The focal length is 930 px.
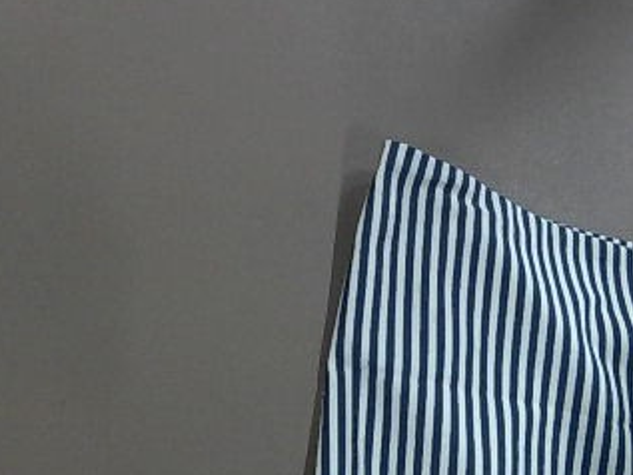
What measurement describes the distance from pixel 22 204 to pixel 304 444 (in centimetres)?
13.1

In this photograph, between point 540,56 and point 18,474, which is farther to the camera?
point 540,56

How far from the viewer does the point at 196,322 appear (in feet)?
1.09

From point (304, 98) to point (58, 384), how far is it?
0.476 feet

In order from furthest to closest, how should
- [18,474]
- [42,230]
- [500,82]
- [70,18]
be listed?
[500,82]
[70,18]
[42,230]
[18,474]

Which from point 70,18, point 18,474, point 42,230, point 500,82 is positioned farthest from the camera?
point 500,82

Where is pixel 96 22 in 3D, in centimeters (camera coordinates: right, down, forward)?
(-8.4, -8.2, 36.2)

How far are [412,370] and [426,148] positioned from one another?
93 mm

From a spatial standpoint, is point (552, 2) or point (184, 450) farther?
point (552, 2)

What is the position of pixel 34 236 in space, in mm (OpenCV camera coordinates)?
(-99, 0, 330)

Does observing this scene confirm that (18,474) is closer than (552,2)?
Yes

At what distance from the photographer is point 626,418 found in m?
0.35

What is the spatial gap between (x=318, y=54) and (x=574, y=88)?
0.370ft

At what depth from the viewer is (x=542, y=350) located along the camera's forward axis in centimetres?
35.2

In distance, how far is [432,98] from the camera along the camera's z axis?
38.5 centimetres

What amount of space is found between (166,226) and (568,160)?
0.558 feet

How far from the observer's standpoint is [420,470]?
1.084 feet

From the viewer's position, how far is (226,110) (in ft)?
1.19

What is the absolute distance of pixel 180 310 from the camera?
33.3cm

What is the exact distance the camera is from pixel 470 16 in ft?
1.32

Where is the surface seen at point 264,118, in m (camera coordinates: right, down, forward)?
(-0.020, -0.046, 0.365)

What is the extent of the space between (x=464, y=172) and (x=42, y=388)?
17.7 centimetres

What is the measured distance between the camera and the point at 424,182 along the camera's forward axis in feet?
1.19
